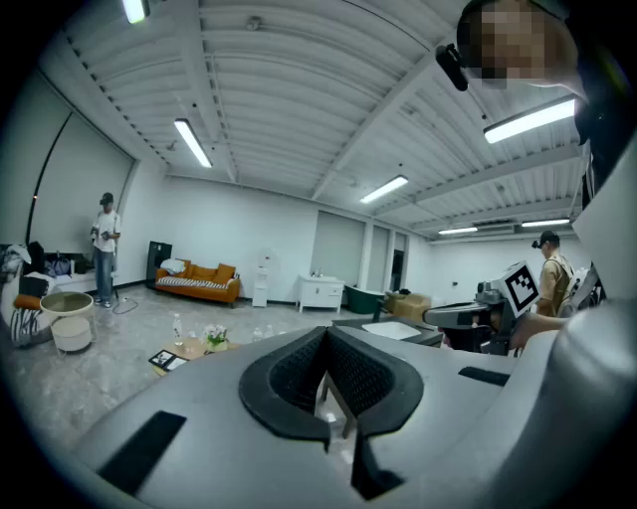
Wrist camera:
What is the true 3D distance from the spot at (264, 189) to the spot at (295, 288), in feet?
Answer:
8 feet
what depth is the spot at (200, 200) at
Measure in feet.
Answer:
9 feet
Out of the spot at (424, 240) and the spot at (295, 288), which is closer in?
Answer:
the spot at (295, 288)
